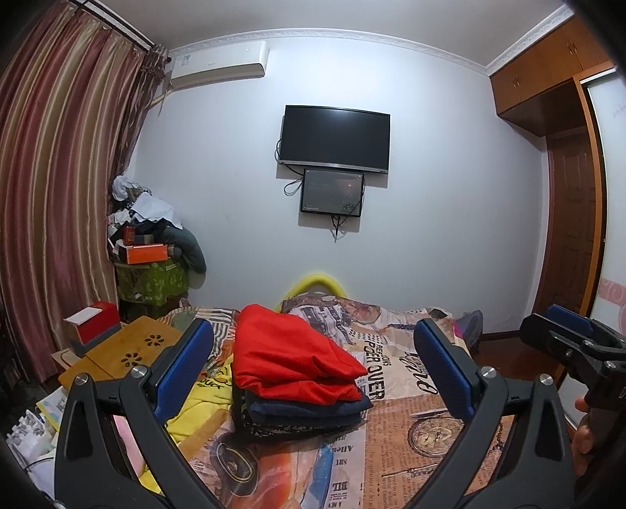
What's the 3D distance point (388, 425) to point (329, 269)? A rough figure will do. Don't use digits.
One hundred twenty-seven centimetres
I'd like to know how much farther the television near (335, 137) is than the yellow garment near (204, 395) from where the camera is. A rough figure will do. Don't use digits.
One hundred centimetres
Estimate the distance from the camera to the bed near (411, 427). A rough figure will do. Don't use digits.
Thirty-eight centimetres
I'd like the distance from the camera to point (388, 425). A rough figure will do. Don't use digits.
Thirty-nine centimetres
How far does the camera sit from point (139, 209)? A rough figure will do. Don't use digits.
One hundred twenty-three centimetres
